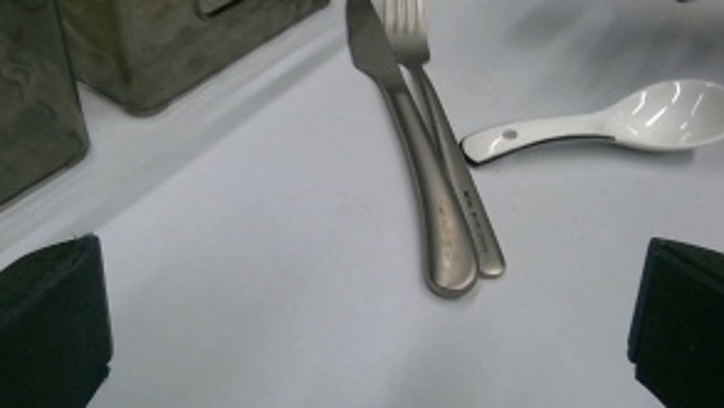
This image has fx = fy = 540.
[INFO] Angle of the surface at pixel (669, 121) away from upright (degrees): 65 deg
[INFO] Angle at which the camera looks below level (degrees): 46 deg
